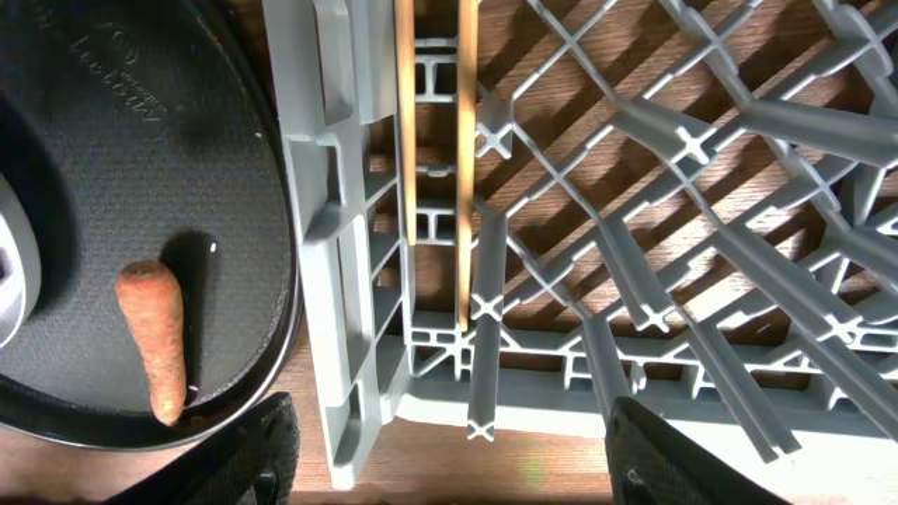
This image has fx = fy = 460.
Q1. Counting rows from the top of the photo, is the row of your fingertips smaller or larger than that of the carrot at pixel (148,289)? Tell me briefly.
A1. The row number is larger for the fingertips.

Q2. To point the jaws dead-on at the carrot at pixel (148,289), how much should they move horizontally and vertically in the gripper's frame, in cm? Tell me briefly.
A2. It's 16.4 cm left and 5.1 cm down.

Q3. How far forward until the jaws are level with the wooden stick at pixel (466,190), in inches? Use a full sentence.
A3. The approach depth from the fingertips to the wooden stick at pixel (466,190) is about 5.1 in.

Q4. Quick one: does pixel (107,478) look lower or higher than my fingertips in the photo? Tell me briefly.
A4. Pixel (107,478) is lower in the photo.

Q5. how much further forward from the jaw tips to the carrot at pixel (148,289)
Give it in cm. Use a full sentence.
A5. Measured along the approach axis, the fingertips are short of the carrot at pixel (148,289) by 14.5 cm.

